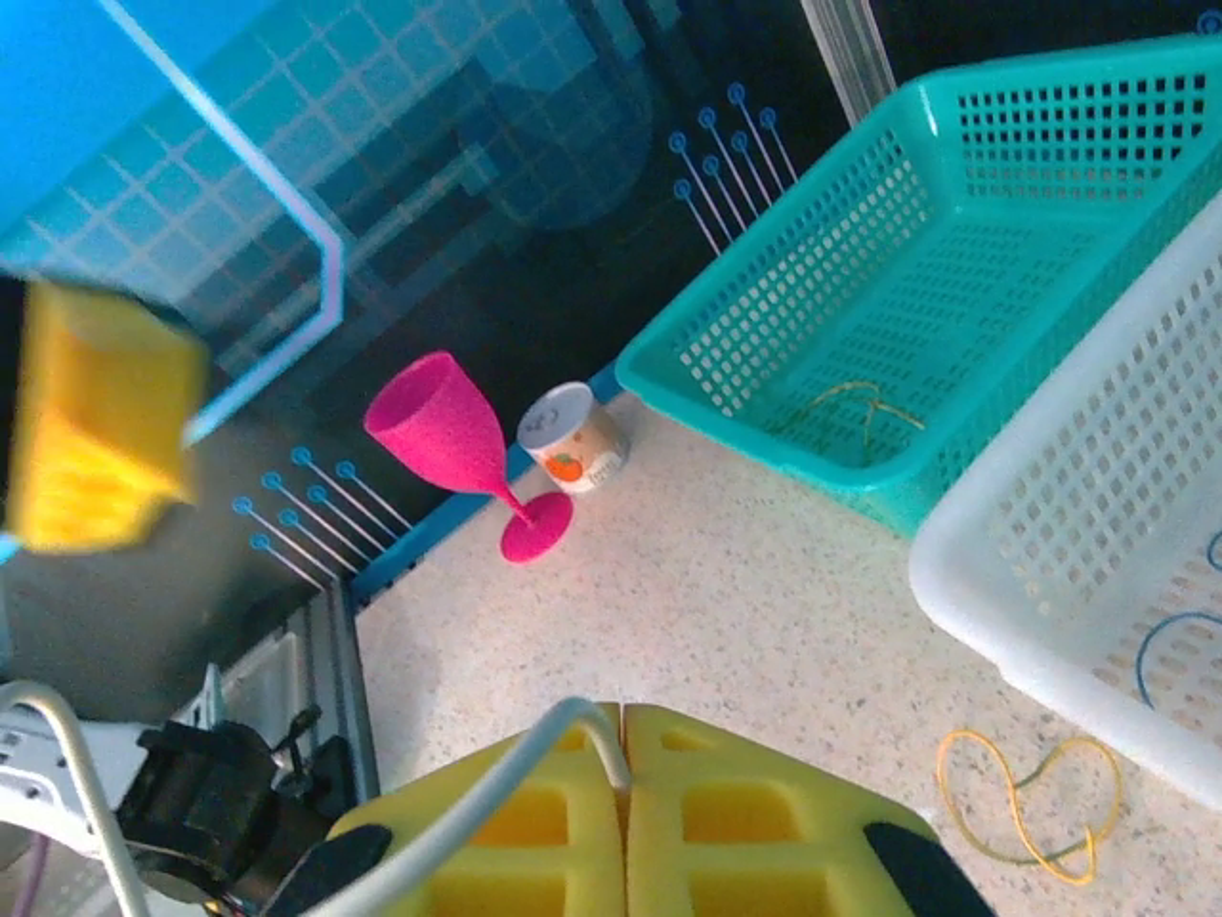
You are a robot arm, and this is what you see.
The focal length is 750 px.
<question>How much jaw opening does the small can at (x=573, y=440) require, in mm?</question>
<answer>93 mm</answer>
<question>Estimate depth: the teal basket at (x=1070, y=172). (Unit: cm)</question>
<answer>51.9 cm</answer>
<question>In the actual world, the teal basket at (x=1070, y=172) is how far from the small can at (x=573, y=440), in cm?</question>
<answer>40.6 cm</answer>
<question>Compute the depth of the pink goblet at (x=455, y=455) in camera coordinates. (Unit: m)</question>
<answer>0.548 m</answer>
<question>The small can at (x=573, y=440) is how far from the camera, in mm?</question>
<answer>598 mm</answer>
